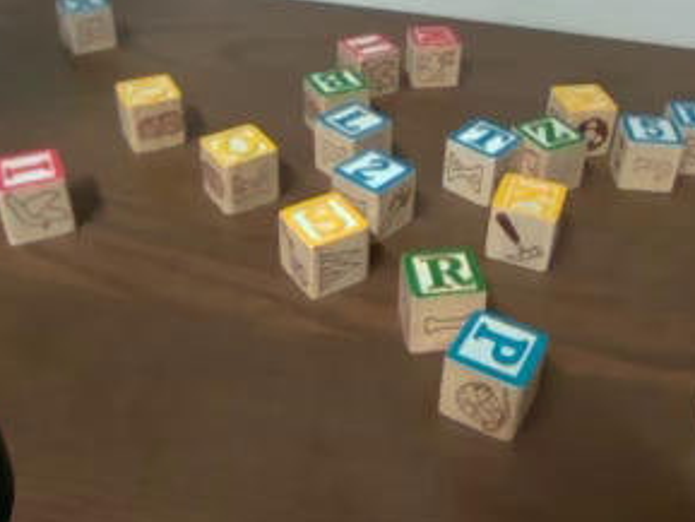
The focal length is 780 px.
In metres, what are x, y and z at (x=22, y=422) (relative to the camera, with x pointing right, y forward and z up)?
(-0.117, 0.294, -0.058)

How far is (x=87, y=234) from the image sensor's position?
37.9 centimetres

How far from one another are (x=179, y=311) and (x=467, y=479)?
0.140 m

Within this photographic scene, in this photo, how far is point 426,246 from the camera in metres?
0.376

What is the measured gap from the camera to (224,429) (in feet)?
0.960

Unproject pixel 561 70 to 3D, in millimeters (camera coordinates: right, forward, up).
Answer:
(149, 524, 132)

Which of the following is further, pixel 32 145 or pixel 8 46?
pixel 8 46

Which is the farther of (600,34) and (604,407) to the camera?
(600,34)

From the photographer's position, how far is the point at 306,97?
17.43 inches

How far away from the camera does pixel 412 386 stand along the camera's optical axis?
0.309m

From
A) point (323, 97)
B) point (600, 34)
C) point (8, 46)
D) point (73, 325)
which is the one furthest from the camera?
point (600, 34)

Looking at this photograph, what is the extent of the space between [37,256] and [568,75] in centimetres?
35.5

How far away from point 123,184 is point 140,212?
1.10 inches

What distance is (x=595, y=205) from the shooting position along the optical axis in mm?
402

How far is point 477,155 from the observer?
15.07 inches

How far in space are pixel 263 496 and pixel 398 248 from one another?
14.3cm

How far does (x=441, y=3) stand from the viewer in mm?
588

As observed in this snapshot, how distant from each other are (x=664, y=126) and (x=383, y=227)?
0.548 feet

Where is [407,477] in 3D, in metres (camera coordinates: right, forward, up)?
(0.022, 0.278, -0.075)

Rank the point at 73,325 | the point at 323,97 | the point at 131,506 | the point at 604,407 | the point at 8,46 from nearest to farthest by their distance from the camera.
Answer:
the point at 131,506, the point at 604,407, the point at 73,325, the point at 323,97, the point at 8,46

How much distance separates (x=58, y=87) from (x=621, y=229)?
347mm

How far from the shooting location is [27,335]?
0.327 meters
